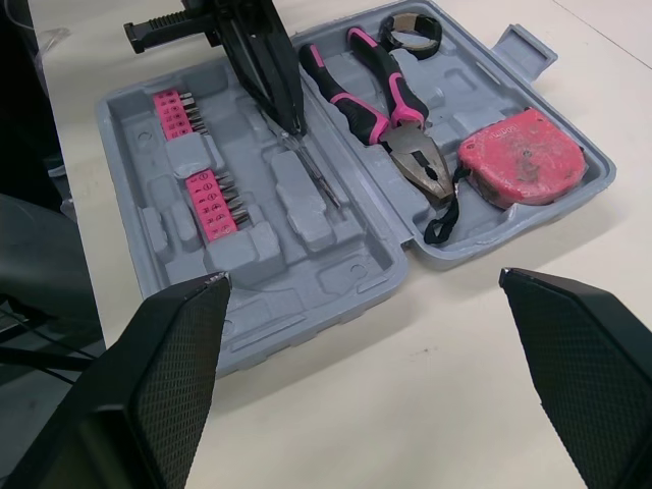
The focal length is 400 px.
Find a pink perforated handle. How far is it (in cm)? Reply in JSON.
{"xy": [218, 224], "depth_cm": 20.7}
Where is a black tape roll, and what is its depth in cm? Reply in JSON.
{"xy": [420, 24], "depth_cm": 29.4}
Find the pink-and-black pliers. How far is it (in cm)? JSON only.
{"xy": [415, 153], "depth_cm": 22.8}
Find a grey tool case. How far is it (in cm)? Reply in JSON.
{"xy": [309, 264], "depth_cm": 20.5}
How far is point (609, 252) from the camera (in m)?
0.206
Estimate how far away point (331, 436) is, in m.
0.169
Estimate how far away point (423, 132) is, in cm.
23.5
